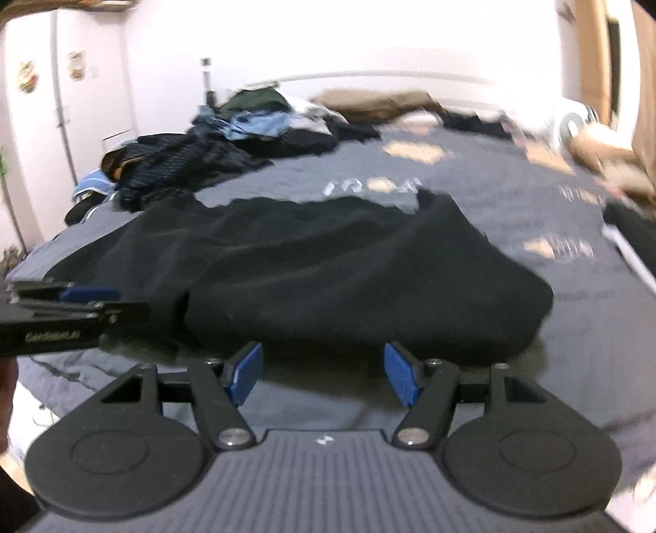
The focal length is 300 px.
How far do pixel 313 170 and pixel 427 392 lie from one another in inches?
29.00

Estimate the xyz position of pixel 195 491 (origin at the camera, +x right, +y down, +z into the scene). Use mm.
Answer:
(-22, 37, 38)

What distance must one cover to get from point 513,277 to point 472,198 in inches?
15.15

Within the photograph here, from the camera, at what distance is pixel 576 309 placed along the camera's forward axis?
251 mm

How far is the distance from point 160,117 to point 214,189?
2.005 m

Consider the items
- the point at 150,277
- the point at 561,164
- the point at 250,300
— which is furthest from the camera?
the point at 561,164

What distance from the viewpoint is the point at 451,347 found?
0.584 feet

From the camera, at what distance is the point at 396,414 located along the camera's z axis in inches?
8.03

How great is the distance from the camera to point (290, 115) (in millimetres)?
914

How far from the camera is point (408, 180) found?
633 mm

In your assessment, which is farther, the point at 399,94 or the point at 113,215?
the point at 399,94

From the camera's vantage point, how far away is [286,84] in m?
1.680

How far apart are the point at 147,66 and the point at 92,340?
2676 mm

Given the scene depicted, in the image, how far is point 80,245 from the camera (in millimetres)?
511

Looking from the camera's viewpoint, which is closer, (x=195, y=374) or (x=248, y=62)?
(x=195, y=374)

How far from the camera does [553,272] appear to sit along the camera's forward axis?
1.021 ft

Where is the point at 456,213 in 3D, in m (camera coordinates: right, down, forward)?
(0.156, -0.072, 0.330)

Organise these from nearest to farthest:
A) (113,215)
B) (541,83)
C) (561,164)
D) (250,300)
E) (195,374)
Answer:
1. (195,374)
2. (250,300)
3. (113,215)
4. (561,164)
5. (541,83)

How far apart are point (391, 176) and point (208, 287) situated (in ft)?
1.834

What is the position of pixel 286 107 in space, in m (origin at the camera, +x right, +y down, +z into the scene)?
(-0.141, -0.631, 1.024)

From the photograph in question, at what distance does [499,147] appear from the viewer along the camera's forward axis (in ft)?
3.152

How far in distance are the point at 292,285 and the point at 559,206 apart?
1.949ft
